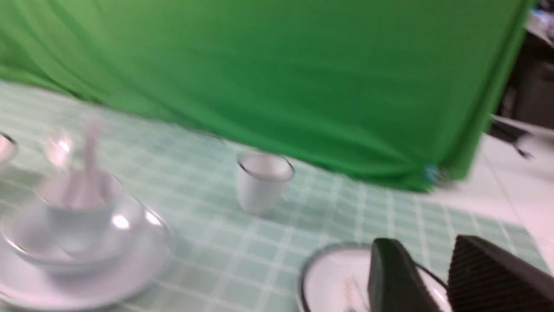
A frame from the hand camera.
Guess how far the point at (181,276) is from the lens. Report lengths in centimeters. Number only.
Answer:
42
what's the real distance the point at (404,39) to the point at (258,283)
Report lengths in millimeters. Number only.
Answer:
432
